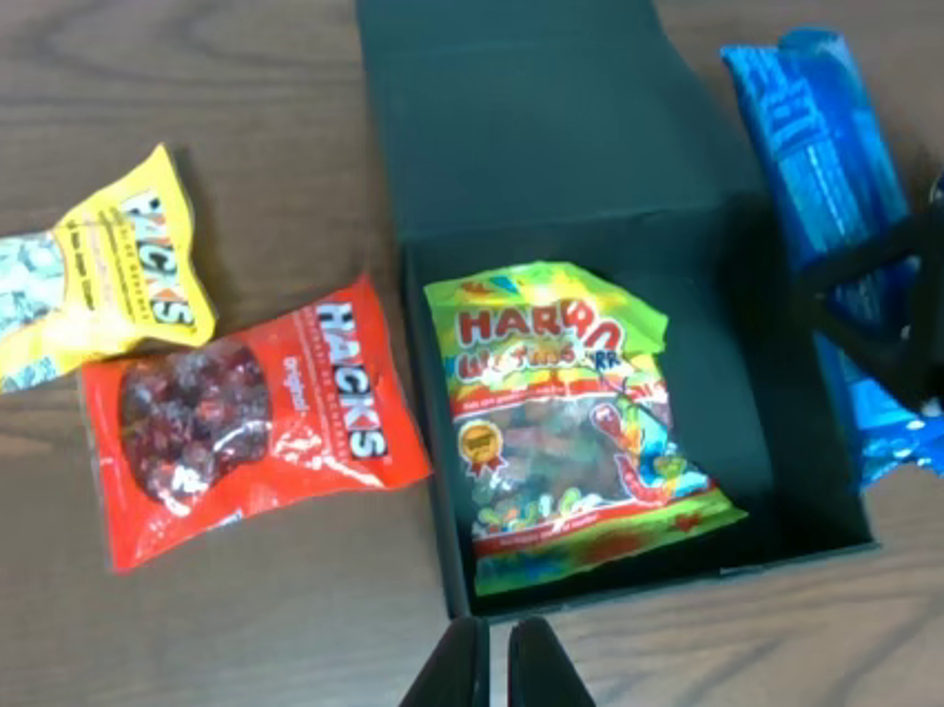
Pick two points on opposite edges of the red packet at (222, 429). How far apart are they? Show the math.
Real size ≈ 15.4 cm
Endpoints: (98, 467), (395, 377)
Apparent size = √((395 − 98)² + (467 − 377)²) = 310 px
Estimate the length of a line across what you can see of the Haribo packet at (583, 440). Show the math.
Real size ≈ 16.1 cm
Endpoints: (543, 263), (611, 559)
Apparent size = √((611 − 543)² + (559 − 263)²) = 304 px
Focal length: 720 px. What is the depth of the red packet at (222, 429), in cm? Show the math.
Depth = focal length × real size ÷ apparent size = 720 × 15.4 ÷ 310 = 35.8 cm
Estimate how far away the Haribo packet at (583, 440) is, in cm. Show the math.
Depth = focal length × real size ÷ apparent size = 720 × 16.1 ÷ 304 = 38.1 cm
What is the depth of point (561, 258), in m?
0.39
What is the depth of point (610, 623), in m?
0.39
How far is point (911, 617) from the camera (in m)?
0.41
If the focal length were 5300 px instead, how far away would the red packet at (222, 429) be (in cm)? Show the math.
Depth = focal length × real size ÷ apparent size = 5300 × 15.4 ÷ 310 = 263.3 cm
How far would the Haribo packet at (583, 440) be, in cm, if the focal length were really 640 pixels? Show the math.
Depth = focal length × real size ÷ apparent size = 640 × 16.1 ÷ 304 = 33.9 cm
